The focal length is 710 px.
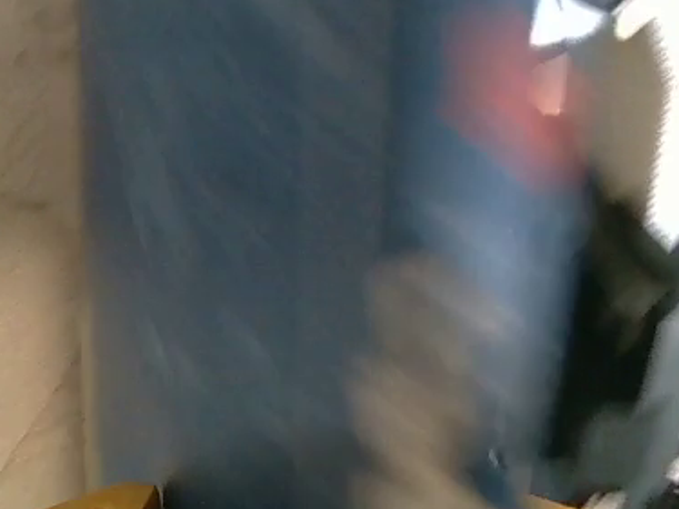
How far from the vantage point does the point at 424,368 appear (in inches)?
2.47

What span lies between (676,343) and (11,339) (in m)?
0.126

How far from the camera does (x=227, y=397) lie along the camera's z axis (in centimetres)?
7.8

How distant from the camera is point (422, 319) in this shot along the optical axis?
6.2 centimetres

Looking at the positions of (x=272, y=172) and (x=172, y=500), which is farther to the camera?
(x=172, y=500)

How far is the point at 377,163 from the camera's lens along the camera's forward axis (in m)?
0.061

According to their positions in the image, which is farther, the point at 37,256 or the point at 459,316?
the point at 37,256

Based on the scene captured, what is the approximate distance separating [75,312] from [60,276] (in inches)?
0.40

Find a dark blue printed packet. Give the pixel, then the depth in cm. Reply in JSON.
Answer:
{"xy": [248, 182], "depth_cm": 7.2}

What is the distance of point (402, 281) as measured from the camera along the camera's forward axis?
0.062 metres

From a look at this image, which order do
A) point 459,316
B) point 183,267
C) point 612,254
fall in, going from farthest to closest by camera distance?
point 612,254, point 183,267, point 459,316

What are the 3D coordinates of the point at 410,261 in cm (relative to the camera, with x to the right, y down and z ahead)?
(0.6, 0.1, 6.2)

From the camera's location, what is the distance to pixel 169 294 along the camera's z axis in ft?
0.285

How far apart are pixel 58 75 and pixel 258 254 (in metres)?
0.090

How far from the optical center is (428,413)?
0.207ft

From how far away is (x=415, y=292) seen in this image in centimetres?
6.2

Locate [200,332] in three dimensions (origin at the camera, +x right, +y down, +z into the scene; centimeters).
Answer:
(-1.6, 0.9, 8.2)
